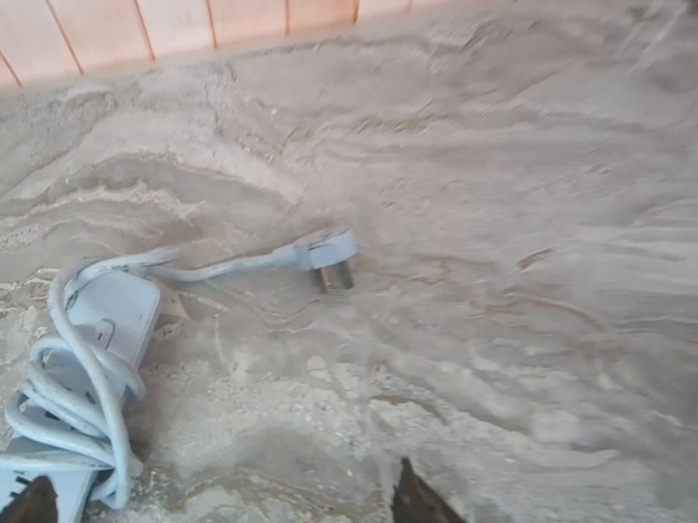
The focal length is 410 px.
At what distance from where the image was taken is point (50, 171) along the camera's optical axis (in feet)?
0.968

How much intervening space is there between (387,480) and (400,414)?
34 mm

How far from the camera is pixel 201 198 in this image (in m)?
0.298

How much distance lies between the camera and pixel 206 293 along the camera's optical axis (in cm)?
26.7

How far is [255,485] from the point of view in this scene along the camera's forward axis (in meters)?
0.223

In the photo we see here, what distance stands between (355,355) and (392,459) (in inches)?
2.19

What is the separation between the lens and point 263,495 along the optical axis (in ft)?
0.729

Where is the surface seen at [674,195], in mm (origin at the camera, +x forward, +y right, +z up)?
(332, 196, 38)

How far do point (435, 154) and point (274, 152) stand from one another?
11.8 centimetres

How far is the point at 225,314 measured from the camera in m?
0.262

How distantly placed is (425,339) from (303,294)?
0.077m

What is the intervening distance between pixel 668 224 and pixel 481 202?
0.343ft

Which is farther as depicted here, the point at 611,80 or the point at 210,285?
the point at 611,80

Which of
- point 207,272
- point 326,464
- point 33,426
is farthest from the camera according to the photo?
point 207,272

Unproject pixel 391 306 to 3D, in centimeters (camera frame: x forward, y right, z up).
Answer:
(27.8, 2.3, -2.6)

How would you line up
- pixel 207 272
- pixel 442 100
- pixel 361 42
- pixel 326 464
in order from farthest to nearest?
pixel 361 42
pixel 442 100
pixel 207 272
pixel 326 464

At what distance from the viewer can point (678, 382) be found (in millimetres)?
279

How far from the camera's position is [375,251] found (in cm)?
29.3

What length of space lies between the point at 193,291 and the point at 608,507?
9.66 inches

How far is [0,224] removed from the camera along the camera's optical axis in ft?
0.885

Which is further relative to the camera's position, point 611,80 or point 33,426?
point 611,80

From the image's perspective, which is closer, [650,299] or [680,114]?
[650,299]

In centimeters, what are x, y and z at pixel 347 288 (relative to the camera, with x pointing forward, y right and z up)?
(26.8, -0.4, -1.6)
